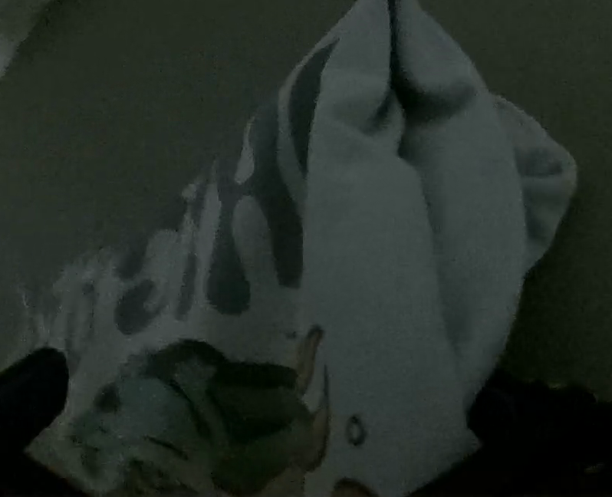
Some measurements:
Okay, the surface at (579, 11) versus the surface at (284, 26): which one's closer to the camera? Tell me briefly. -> The surface at (579, 11) is in front.
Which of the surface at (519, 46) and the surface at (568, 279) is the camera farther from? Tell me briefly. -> The surface at (519, 46) sits farther back.
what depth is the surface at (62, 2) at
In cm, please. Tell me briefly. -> That's 49.6 cm.
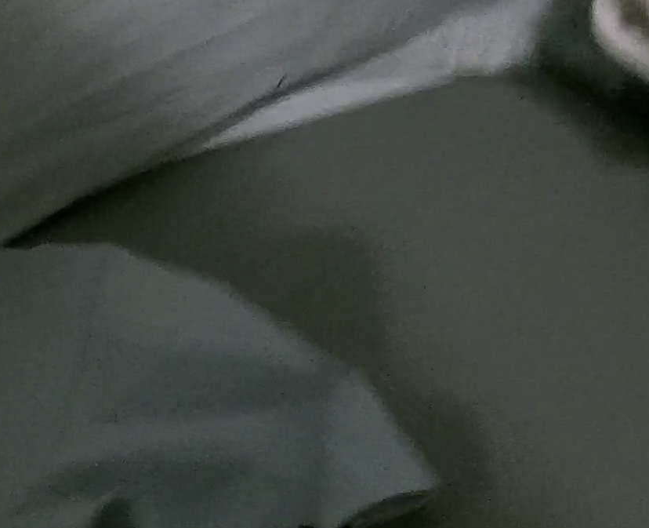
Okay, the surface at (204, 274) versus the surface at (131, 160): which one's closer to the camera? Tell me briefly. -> The surface at (204, 274) is in front.
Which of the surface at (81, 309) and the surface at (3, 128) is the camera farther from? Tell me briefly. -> The surface at (3, 128) sits farther back.
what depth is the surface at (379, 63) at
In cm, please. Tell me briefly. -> That's 41.7 cm.
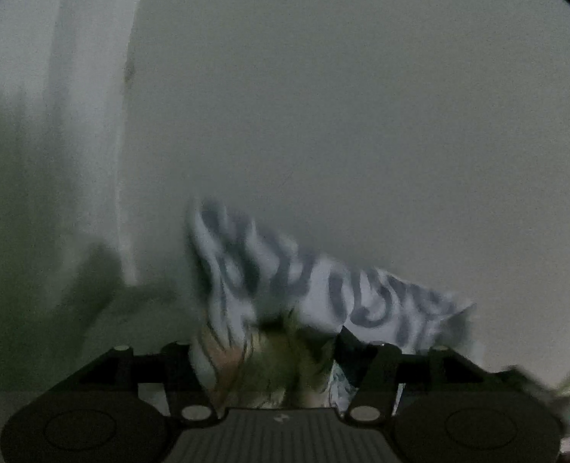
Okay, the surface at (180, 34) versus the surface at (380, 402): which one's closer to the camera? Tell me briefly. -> The surface at (380, 402) is in front.
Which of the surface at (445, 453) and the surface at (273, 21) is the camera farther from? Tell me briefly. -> The surface at (273, 21) sits farther back.
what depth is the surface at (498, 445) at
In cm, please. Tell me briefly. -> That's 3.3 cm.
